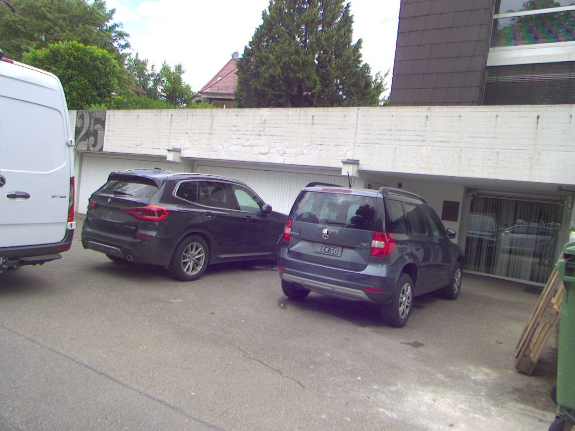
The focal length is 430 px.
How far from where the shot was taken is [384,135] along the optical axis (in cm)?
899

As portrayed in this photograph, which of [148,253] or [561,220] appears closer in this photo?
[148,253]

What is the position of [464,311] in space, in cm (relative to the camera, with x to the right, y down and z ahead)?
(277, 144, 667)

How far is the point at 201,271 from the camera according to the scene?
6825 millimetres

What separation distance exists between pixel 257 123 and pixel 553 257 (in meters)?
7.66

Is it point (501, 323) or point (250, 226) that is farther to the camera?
point (250, 226)

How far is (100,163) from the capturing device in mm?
14964

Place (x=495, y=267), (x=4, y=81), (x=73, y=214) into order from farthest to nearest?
(x=495, y=267)
(x=73, y=214)
(x=4, y=81)

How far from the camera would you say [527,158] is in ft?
25.0

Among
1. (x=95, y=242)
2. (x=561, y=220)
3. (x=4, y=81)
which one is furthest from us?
(x=561, y=220)

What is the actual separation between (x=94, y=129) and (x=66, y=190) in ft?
32.1

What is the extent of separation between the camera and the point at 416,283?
5.62m

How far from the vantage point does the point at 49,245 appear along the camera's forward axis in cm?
524

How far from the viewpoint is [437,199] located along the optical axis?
10601 mm

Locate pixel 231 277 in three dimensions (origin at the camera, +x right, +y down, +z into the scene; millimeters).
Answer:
(-948, 1022, 7345)

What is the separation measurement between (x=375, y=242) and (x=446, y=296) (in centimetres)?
308

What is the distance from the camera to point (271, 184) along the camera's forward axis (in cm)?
1121

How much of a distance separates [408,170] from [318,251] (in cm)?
410

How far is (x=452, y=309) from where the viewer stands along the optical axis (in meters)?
6.74

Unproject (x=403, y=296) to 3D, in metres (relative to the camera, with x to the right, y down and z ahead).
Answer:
(1.40, 0.94, 5.15)

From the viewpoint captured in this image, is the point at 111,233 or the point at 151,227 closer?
the point at 151,227

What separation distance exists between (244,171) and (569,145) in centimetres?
740

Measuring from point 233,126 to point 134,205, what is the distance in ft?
17.7
